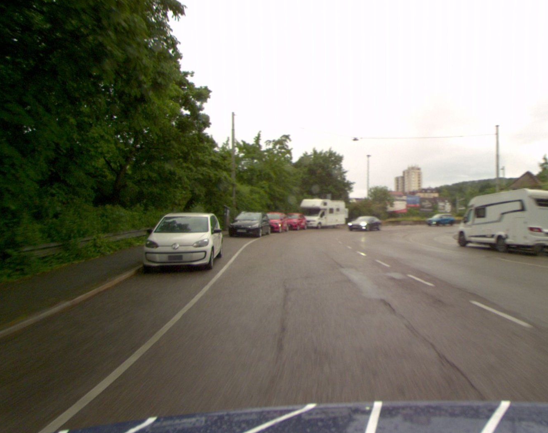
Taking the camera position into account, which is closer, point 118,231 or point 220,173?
point 118,231

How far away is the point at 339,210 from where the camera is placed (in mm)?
39737

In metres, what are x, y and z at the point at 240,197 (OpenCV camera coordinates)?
(-2.26, -1.61, 32.78)

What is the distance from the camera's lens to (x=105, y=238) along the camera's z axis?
45.0 ft

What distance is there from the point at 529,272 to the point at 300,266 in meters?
6.65

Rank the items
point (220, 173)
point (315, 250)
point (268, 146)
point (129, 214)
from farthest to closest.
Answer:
1. point (268, 146)
2. point (220, 173)
3. point (129, 214)
4. point (315, 250)

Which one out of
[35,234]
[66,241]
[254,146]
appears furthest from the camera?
[254,146]

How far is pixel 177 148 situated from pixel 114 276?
38.1 ft

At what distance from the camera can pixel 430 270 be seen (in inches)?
389

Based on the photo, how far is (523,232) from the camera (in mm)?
12931

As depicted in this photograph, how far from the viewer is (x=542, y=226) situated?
12.6m

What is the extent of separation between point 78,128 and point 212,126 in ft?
22.7

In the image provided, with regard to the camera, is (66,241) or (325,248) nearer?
(66,241)

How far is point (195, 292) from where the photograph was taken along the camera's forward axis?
865cm

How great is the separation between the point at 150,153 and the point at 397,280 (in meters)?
16.7

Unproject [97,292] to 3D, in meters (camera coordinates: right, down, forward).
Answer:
(-3.30, 1.51, 8.81)

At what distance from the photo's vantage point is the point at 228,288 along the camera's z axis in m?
8.93

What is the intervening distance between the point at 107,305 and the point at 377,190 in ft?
184

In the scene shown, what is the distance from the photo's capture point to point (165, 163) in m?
20.5

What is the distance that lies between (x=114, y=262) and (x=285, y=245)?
311 inches

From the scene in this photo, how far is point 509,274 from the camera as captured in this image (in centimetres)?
868

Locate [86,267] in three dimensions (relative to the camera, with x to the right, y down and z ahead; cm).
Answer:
(-463, 133, 1173)

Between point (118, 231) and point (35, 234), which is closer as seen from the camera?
point (35, 234)
